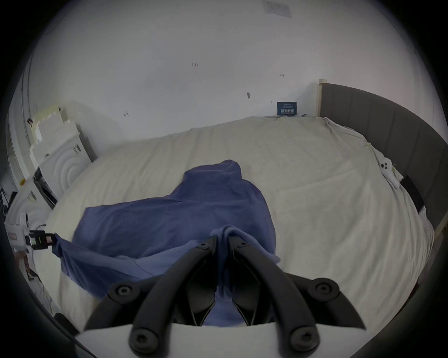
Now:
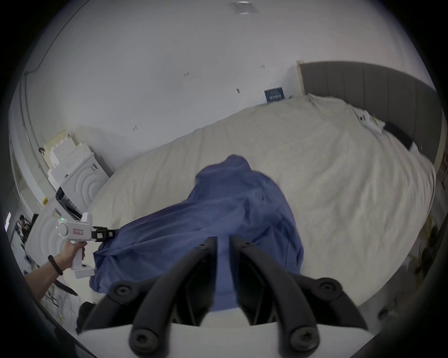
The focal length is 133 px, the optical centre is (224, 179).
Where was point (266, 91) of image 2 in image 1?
[279, 103]
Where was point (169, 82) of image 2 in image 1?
[174, 69]
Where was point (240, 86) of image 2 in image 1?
[251, 90]
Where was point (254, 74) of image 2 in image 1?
[271, 81]
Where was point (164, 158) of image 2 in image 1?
[147, 159]
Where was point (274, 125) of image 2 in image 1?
[287, 150]
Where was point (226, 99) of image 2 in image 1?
[233, 101]
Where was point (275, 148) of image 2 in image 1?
[286, 189]
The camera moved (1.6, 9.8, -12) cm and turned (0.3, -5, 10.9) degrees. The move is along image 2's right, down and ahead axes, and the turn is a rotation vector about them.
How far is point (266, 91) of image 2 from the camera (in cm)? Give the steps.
Same point in image 1: (279, 103)
Lens distortion: too large to triangulate
Depth by eye ≈ 94.9 cm
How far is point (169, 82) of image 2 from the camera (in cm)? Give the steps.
Same point in image 1: (174, 69)
Lens distortion: too large to triangulate
Depth by eye ≈ 83.0 cm
